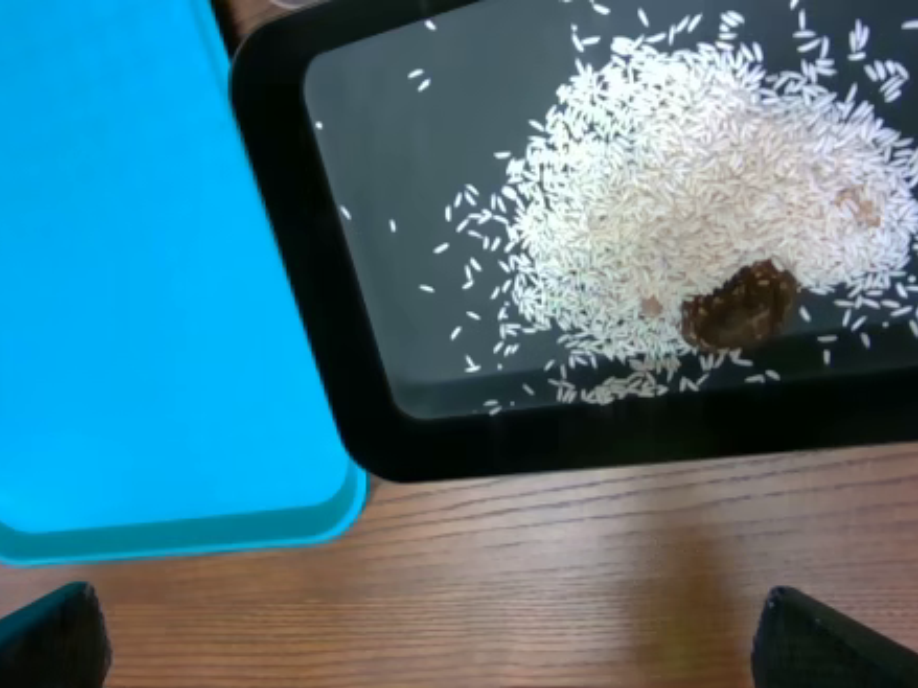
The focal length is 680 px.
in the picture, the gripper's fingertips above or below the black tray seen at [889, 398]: below
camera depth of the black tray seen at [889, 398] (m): 0.255
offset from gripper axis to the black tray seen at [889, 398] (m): 0.174 to the right and 0.043 down
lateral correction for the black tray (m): 0.174 to the right
